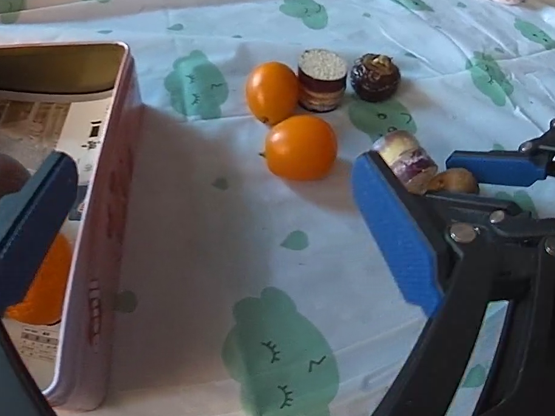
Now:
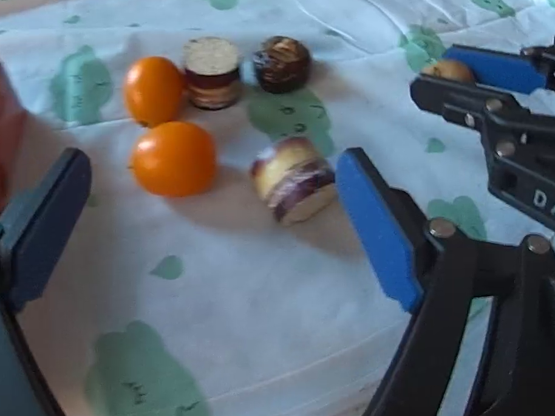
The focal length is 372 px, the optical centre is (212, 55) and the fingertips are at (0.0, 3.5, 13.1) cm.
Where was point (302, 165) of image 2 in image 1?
[411, 151]
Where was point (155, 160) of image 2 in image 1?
[286, 147]
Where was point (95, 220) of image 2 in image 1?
[227, 200]
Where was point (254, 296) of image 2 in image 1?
[371, 264]
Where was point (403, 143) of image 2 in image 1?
[474, 145]
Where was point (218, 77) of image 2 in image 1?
[331, 82]
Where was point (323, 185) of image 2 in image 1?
[427, 167]
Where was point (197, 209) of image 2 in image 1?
[317, 193]
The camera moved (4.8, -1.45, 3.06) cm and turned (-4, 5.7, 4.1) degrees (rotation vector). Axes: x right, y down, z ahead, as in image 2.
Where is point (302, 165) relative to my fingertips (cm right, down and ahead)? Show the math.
In image 1: (411, 151)
Lens distortion: too large to triangulate
Depth: about 14.2 cm
Right of the camera: about 3.6 cm
Down from the camera: about 4.4 cm
From the fingertips = (right, down, depth) - fingertips = (3.6, 4.4, 14.2) - (0.0, 3.5, 13.1) = (3.6, 0.9, 1.1) cm
Would closing now pinch that exact spot? maybe
